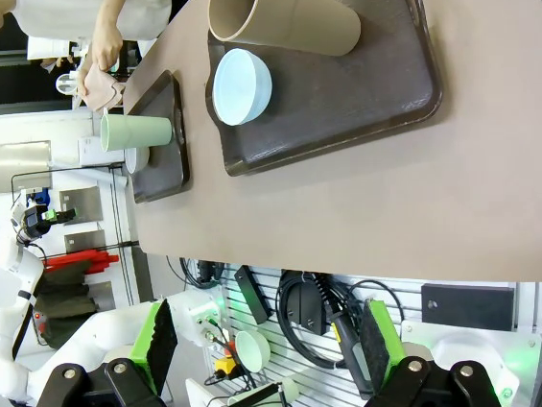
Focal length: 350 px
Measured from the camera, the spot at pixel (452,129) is 30.5 centimetres away.
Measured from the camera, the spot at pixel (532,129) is 24.1 centimetres away.
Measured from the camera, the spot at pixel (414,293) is 50.5 centimetres away.
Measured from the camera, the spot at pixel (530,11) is 21.5 centimetres away.
